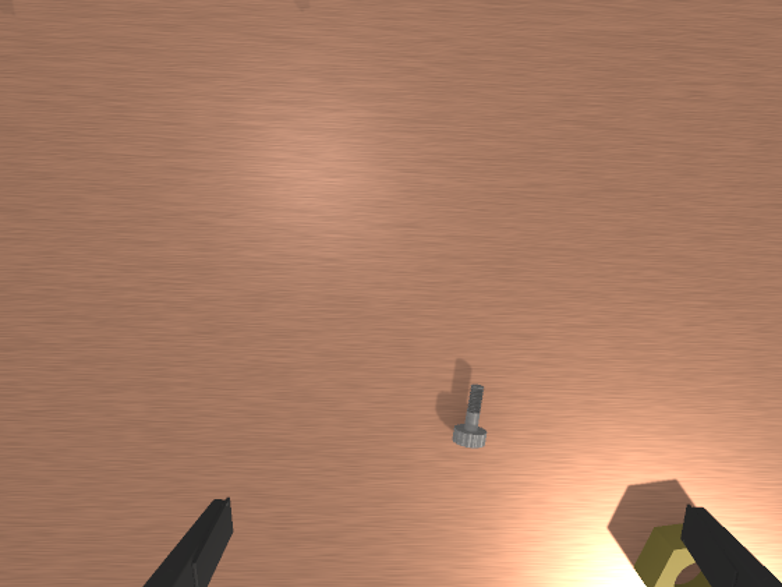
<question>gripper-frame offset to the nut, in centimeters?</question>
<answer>right: 9.7 cm, down: 10.1 cm, forward: 9.8 cm</answer>
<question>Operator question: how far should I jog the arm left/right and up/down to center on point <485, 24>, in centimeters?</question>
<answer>right: 1.7 cm, up: 12.3 cm</answer>
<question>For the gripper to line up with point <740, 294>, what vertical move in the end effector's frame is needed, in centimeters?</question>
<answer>up: 1.6 cm</answer>
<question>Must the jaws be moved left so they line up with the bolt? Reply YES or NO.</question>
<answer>NO</answer>
